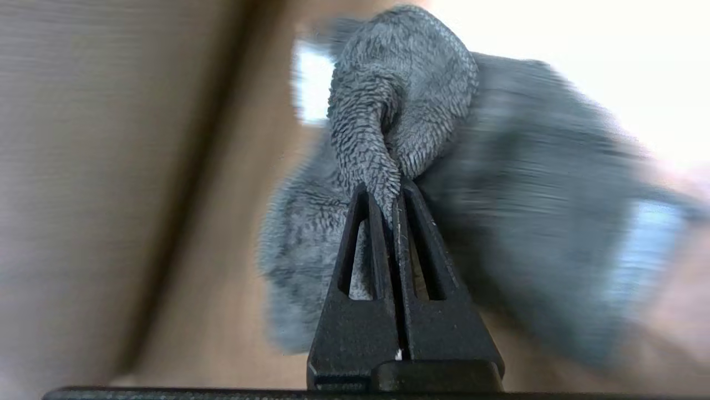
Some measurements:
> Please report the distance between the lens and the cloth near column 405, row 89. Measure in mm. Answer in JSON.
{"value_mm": 127}
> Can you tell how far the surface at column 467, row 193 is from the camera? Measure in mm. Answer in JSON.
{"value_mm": 129}
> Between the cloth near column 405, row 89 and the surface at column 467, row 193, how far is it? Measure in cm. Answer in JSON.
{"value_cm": 4.3}
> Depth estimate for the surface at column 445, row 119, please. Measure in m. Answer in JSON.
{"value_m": 0.121}
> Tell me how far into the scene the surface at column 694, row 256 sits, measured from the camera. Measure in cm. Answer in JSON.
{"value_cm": 10.4}
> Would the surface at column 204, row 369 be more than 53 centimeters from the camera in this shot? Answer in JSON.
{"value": false}
